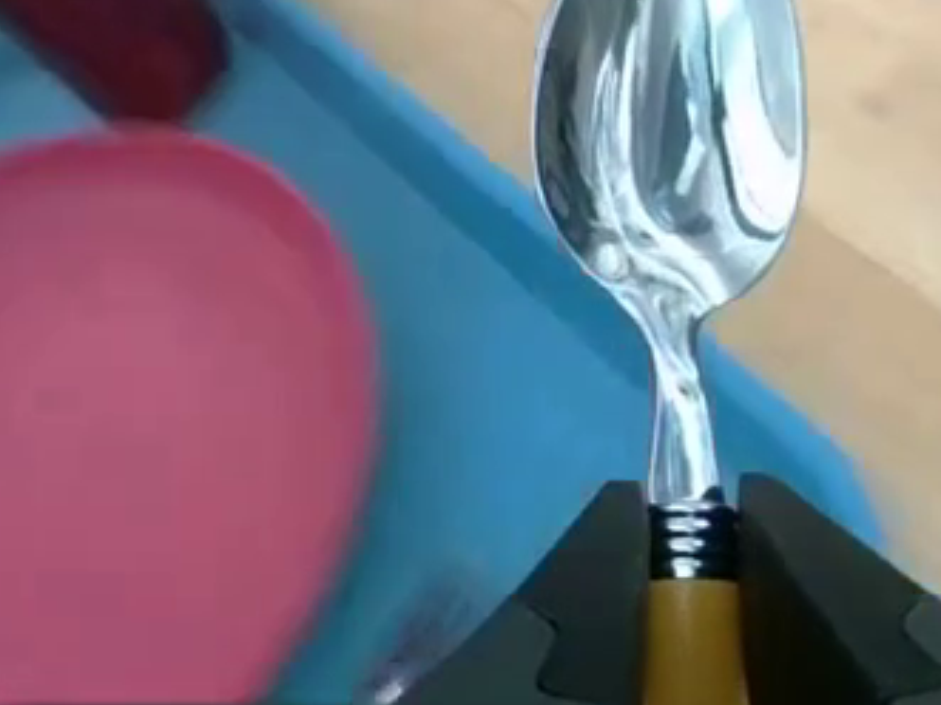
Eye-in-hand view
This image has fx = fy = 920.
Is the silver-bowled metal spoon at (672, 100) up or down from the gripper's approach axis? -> Up
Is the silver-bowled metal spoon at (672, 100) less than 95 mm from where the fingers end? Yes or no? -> Yes
